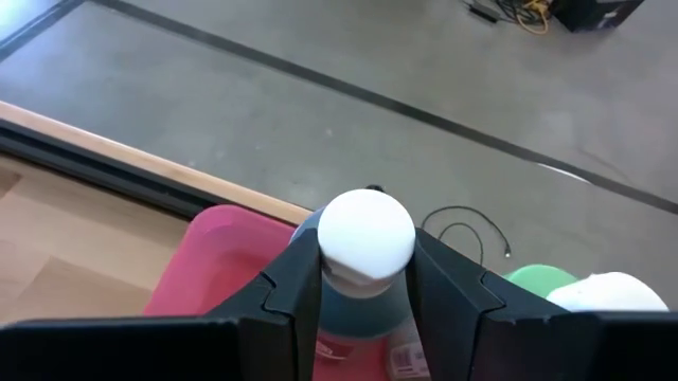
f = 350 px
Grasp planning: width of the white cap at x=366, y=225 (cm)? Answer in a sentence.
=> I'd estimate 2.6 centimetres.
